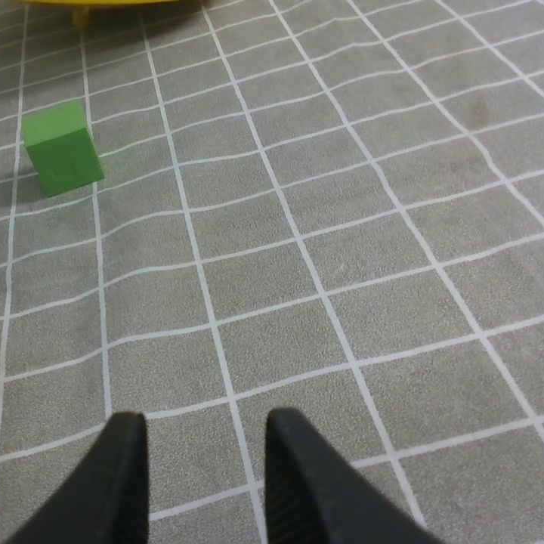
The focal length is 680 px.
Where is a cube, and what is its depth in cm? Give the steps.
Location: (58, 142)
Opposite edges: (48, 109), (73, 188)
Size in pixels = √((73 - 48)² + (188 - 109)²) = 83 px
Real size ≈ 4.8 cm
Distance = focal length × real size / size in pixels = 680 × 4.8 / 83 = 39.3 cm
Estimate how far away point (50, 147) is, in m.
0.379
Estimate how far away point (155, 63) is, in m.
0.490
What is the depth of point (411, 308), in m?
0.277
